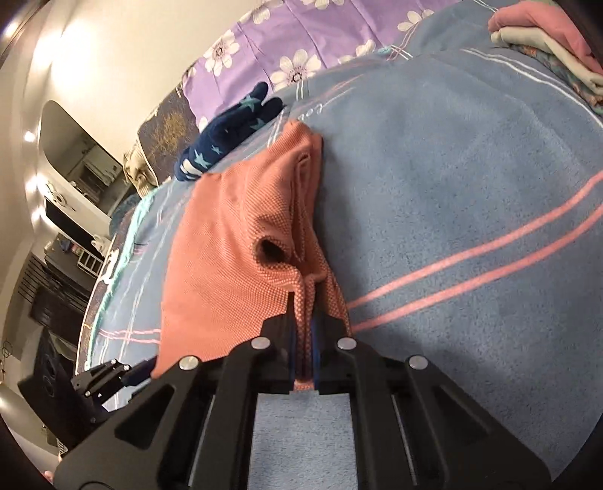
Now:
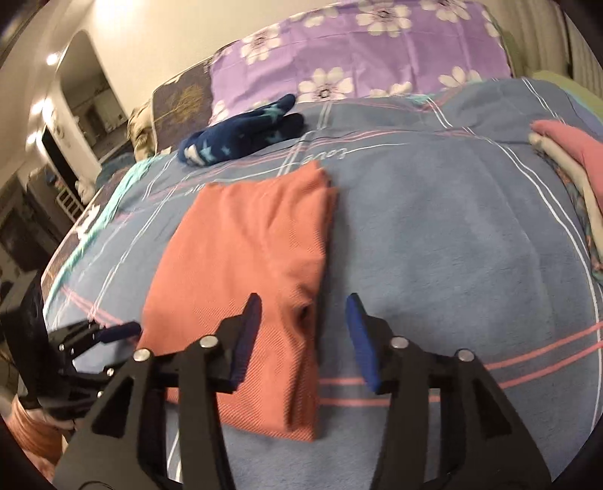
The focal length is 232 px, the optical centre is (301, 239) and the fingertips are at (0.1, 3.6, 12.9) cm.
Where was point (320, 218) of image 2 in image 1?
[308, 159]
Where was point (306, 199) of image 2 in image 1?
[292, 151]
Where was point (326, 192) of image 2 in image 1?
[310, 139]
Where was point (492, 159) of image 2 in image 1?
[458, 60]
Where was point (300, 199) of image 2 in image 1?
[286, 153]
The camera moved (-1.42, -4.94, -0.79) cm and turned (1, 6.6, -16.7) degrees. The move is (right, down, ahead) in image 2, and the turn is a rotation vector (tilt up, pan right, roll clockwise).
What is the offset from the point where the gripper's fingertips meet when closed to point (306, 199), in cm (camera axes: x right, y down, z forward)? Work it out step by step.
Match in image 1: (292, 151)
Lens distortion: too large to triangulate
Depth by eye ≈ 22.9 cm
Right of the camera = (x − centre x) × depth / focal length = (306 − 301) × 22.9 / 232 = 0.5 cm
Down from the camera = (y − centre y) × depth / focal length = (199 − 239) × 22.9 / 232 = -3.9 cm
From the fingertips = (right, down, depth) − fingertips = (0.5, -3.9, 22.9) − (0.1, 3.6, 12.9) = (0.4, -7.5, 10.0) cm
Would the fingertips close on that exact spot? no
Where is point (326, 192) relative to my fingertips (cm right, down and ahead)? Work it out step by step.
Match in image 1: (310, 139)
Lens distortion: too large to triangulate
Depth by eye ≈ 22.9 cm
Right of the camera = (x − centre x) × depth / focal length = (326 − 301) × 22.9 / 232 = 2.5 cm
Down from the camera = (y − centre y) × depth / focal length = (192 − 239) × 22.9 / 232 = -4.6 cm
From the fingertips = (right, down, depth) − fingertips = (2.5, -4.6, 22.9) − (0.1, 3.6, 12.9) = (2.4, -8.2, 10.0) cm
Would the fingertips close on that exact spot? no
